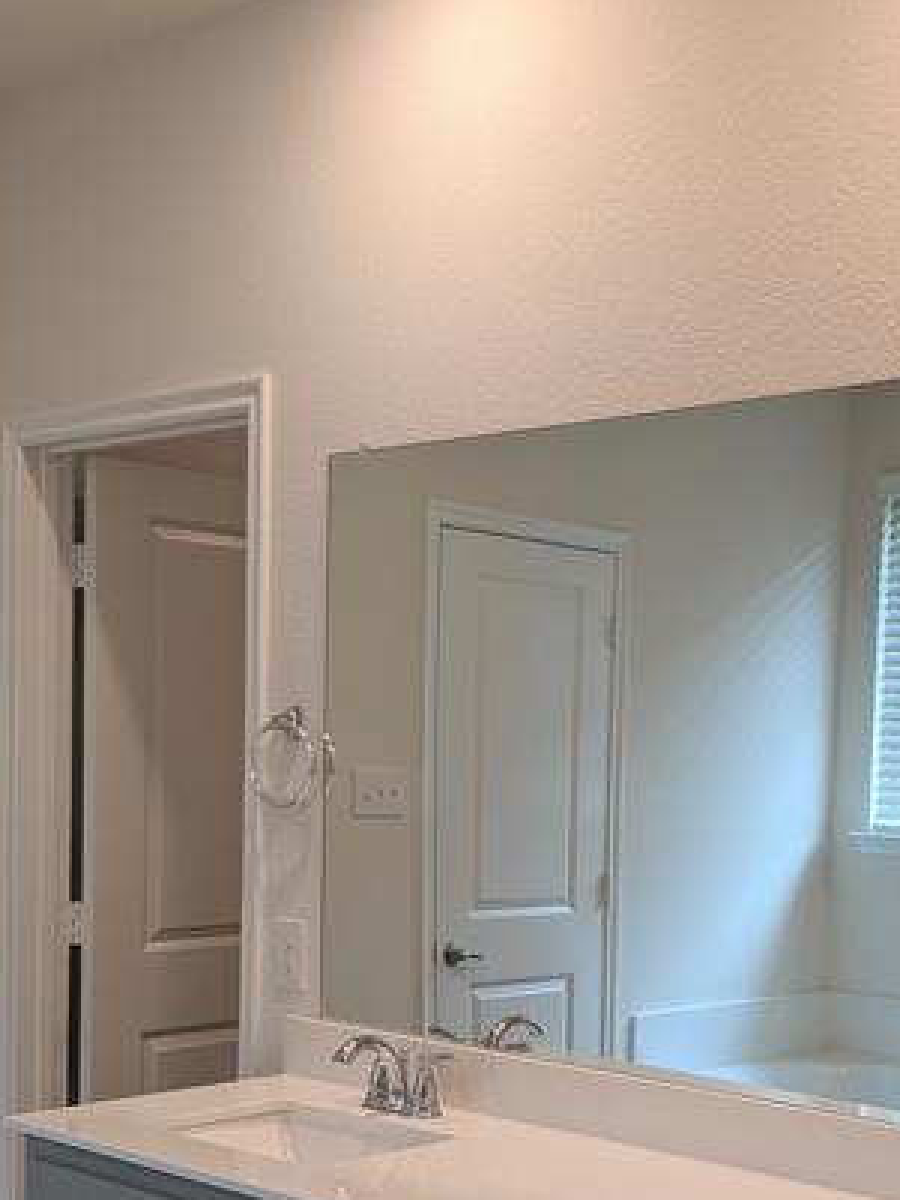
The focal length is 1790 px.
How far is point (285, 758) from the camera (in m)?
3.038
